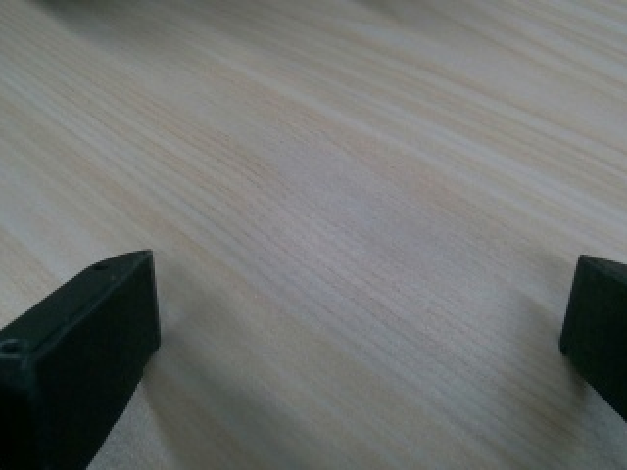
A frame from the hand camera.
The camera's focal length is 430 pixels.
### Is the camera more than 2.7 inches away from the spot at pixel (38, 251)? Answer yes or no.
yes

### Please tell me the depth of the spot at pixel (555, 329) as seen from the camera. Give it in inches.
3.9

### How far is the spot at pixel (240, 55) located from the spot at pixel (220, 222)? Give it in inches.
2.5

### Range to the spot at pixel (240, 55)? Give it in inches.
5.6

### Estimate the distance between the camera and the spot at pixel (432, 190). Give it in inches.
4.6

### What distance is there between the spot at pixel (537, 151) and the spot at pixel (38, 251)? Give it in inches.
5.5

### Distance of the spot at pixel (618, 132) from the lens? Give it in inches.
5.0

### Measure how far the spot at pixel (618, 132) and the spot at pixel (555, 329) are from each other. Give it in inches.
2.7

